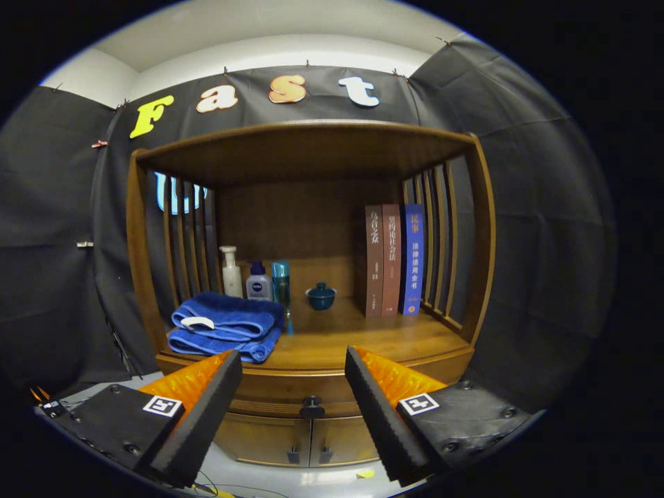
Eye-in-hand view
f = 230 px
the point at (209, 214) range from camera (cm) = 56.8
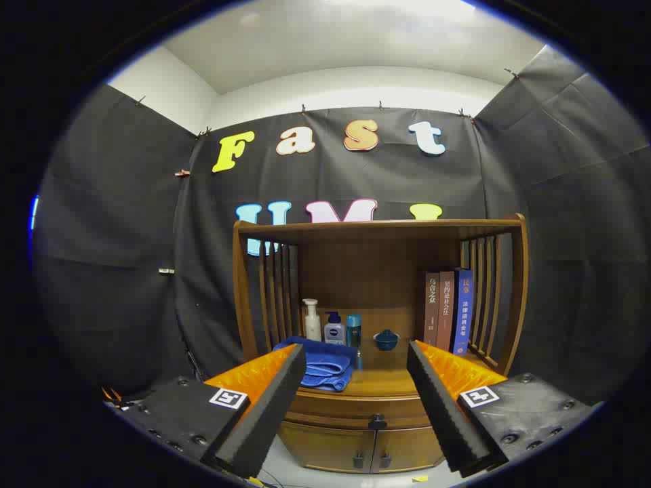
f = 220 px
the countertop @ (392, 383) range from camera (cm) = 37.3
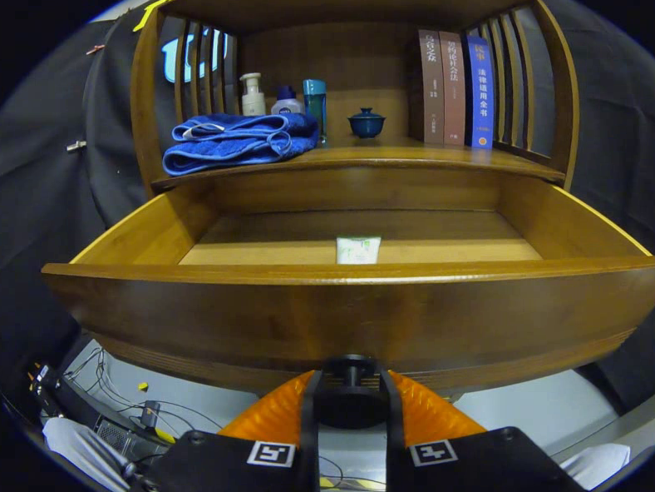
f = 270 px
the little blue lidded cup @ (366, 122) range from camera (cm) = 45.1
